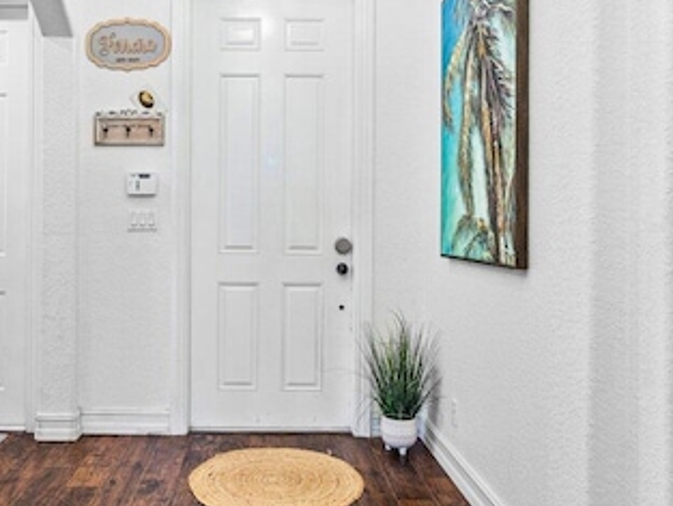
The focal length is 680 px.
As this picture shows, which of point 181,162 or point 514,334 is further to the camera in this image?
point 181,162

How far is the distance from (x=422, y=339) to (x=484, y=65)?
56.6 inches

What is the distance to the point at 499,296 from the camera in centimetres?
240

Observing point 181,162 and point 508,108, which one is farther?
point 181,162

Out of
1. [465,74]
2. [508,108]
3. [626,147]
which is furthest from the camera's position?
[465,74]

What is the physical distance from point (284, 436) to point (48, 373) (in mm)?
1202

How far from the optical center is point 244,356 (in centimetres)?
349

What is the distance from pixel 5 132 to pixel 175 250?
42.8 inches

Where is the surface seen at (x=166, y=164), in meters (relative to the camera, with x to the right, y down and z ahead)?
(-0.85, -0.44, 3.31)

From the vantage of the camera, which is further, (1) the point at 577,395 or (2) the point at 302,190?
(2) the point at 302,190

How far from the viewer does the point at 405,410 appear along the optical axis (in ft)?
10.4

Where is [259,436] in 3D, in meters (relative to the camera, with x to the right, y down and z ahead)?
(-0.40, 0.92, 3.46)

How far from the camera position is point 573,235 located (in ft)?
5.79

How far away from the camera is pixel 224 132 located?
11.2 ft

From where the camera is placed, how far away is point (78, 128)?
3.22 m

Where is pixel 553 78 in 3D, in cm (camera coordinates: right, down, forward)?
(60, -49, 191)

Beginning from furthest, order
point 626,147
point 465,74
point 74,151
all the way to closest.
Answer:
point 74,151
point 465,74
point 626,147

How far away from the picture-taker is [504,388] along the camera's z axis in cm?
239

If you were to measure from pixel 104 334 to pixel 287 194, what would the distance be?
1.16 metres

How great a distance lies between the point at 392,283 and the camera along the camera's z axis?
137 inches

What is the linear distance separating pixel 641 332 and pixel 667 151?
41cm

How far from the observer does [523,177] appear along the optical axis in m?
2.12

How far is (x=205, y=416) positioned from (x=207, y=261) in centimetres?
79
